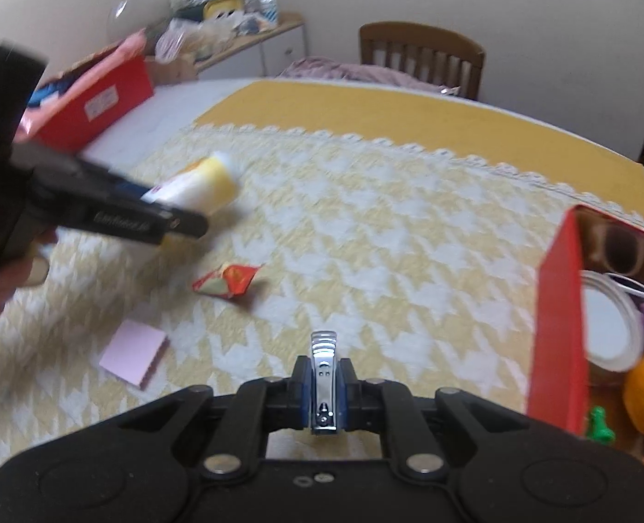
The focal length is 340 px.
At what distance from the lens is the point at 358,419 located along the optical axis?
9.4 cm

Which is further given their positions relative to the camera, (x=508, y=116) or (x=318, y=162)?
(x=508, y=116)

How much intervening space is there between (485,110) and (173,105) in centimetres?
52.6

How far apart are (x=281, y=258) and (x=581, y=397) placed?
216 mm

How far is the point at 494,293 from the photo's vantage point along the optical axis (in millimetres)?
221

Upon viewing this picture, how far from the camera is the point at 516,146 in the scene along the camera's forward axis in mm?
354

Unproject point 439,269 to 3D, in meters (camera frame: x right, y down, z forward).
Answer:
(0.085, 0.005, 0.239)

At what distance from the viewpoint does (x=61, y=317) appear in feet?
0.77

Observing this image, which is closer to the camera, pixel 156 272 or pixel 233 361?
pixel 233 361

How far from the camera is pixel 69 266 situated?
0.913 feet

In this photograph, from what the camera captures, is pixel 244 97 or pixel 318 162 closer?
pixel 318 162

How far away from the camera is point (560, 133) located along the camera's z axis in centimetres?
38.4

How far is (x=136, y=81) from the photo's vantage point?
1.855 ft

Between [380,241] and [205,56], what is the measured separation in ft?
2.34

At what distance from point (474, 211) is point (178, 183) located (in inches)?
9.58

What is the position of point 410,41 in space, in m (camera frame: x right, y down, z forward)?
(0.272, -0.696, 0.891)

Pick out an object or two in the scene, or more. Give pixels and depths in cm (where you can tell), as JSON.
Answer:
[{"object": "red box", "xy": [558, 330], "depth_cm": 15.5}, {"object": "nail clipper", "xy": [324, 380]}]

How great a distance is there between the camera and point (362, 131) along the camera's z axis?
1.263ft
